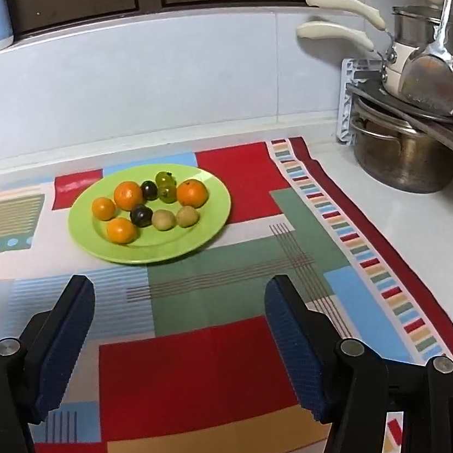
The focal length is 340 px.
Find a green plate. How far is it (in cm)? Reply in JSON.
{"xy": [154, 247], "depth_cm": 38.8}
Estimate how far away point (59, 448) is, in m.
0.199
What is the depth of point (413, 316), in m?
0.264
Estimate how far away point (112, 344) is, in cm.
29.1
